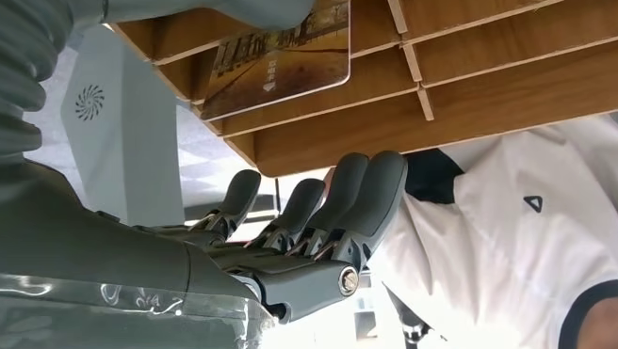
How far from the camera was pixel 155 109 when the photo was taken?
2.947ft

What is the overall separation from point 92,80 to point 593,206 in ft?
3.02

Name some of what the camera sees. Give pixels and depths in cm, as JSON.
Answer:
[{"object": "card", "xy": [280, 57], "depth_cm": 13.8}]

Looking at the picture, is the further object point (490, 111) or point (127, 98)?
point (127, 98)

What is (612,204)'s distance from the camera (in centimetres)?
59.2

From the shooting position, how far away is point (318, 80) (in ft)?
0.41

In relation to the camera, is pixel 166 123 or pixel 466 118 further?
pixel 166 123

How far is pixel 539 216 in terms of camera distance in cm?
59.4

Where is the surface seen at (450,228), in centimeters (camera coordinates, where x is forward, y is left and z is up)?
(61.4, -21.6, -8.2)

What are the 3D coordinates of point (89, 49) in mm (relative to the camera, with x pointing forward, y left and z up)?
(828, 450, 257)

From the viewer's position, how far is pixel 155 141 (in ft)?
2.95

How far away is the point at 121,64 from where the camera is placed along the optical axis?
2.654 feet

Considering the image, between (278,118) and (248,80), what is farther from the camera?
(278,118)

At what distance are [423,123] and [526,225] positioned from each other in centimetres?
49.0

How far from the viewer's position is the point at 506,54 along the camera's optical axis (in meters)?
0.16

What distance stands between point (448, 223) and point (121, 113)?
648 millimetres

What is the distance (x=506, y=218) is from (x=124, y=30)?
1.942ft

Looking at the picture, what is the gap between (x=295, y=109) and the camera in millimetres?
187
